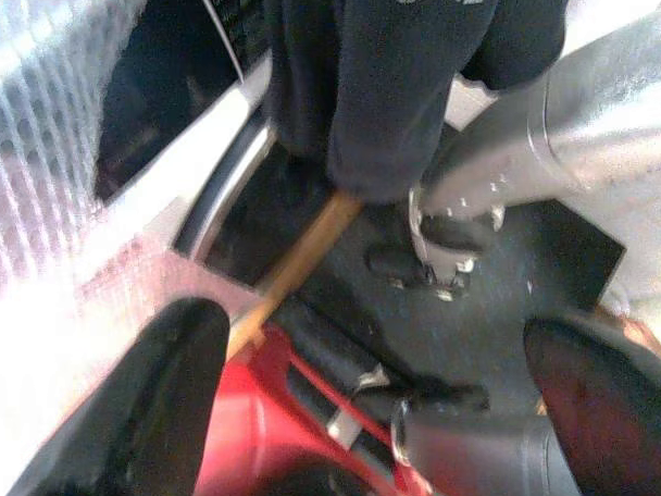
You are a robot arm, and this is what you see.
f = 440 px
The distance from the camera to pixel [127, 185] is 0.233 metres.
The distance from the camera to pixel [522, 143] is 0.318 metres.
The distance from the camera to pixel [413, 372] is 0.819 metres.
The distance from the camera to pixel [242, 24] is 0.256 metres.
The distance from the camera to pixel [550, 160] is 0.309 metres.
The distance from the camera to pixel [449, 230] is 0.509 metres.
